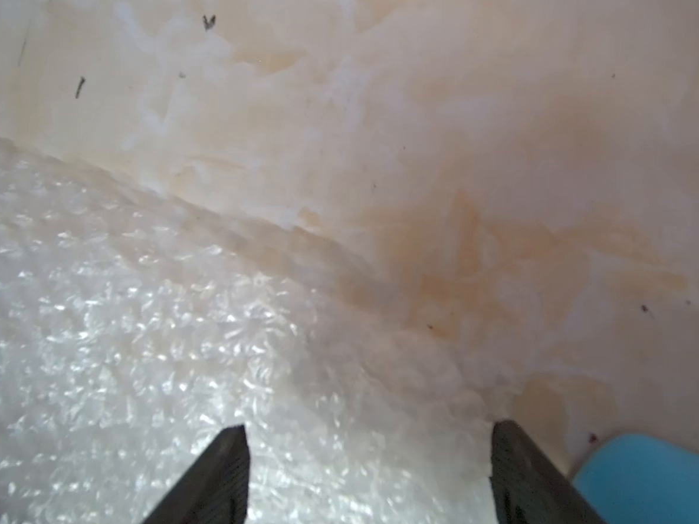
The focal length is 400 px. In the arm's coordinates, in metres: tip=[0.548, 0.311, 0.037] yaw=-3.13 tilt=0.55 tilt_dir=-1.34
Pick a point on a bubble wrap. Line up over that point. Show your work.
Bubble wrap: pixel (39, 332)
Spot straight below the gripper: (371, 430)
Gap right in the image ≈ -0.110 m
Gap up in the image ≈ 0.023 m
Image right, in the arm's axes = (cos(yaw), sin(yaw)) = (cos(-3.13), sin(-3.13)) = (-1.000, -0.012)
Image up, in the arm's axes = (-sin(yaw), cos(yaw)) = (0.012, -1.000)
Move = gap right × image right + gap up × image up = -0.110 × (-1.000, -0.012) + 0.023 × (0.012, -1.000) = (0.110, -0.022) m
New position = tip + move = (0.548, 0.311) + (0.110, -0.022) = (0.658, 0.289) m
Length of the move = √(0.110² + (-0.022)²) = 0.112 m
Lined up already (within 0.02 m)? 0.112 ≥ 0.02, so no
